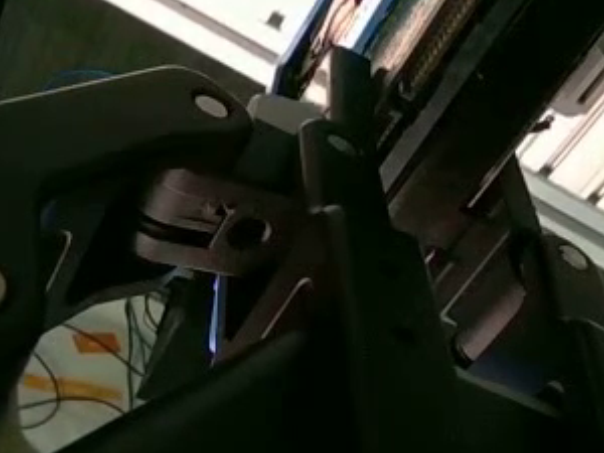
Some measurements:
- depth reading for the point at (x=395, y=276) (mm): 95
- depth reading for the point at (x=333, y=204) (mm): 103
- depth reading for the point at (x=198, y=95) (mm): 116
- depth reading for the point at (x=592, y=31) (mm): 121
